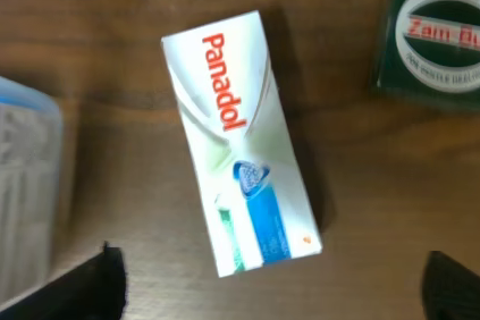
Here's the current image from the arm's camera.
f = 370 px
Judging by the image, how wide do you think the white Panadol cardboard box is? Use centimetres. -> Approximately 4.7cm.
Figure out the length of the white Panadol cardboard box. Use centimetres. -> It comes to about 11.7cm.
